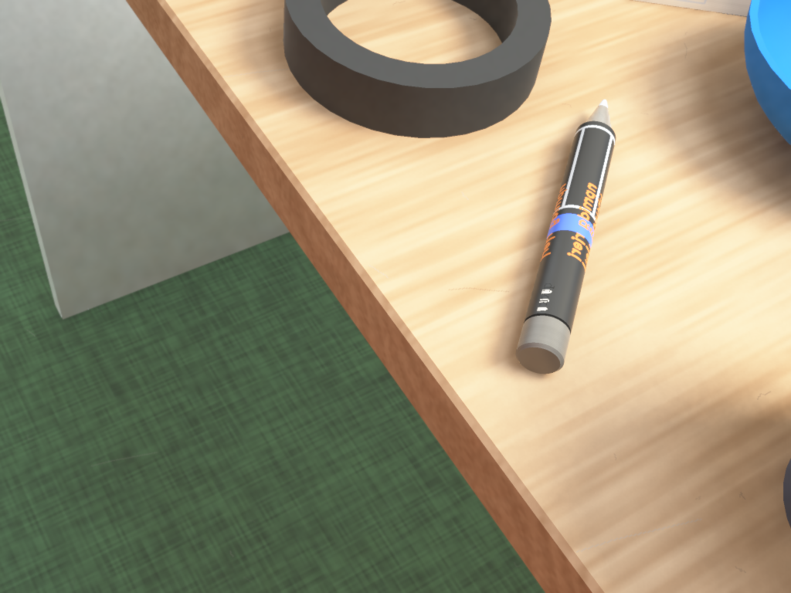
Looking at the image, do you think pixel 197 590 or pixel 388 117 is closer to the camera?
pixel 388 117

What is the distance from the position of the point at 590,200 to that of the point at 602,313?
4.0 centimetres

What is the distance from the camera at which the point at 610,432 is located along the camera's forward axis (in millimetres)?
303

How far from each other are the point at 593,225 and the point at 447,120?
0.223 feet

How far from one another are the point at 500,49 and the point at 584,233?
0.272ft

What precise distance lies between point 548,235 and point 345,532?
643 mm

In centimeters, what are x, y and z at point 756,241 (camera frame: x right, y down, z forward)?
(12.8, -2.0, 35.8)

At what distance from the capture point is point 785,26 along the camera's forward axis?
40.7 centimetres

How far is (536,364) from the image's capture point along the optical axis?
30.9cm

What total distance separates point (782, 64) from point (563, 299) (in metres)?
0.168

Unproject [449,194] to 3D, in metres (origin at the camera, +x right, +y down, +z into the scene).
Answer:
(0.019, -0.036, 0.356)

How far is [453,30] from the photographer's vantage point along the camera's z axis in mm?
412

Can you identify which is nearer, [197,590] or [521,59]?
[521,59]

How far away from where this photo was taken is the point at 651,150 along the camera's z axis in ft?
1.251

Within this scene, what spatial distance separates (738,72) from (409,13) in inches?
5.44

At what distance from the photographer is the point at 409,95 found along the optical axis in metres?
0.356

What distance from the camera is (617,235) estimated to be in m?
0.353

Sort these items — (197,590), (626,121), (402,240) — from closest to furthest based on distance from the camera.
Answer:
(402,240) < (626,121) < (197,590)

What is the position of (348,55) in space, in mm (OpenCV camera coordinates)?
(-17, -86, 359)

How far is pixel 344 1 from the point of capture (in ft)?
1.365

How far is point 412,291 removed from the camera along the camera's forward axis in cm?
32.8

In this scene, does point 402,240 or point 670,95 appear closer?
point 402,240

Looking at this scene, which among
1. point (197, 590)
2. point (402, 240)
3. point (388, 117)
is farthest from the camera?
point (197, 590)
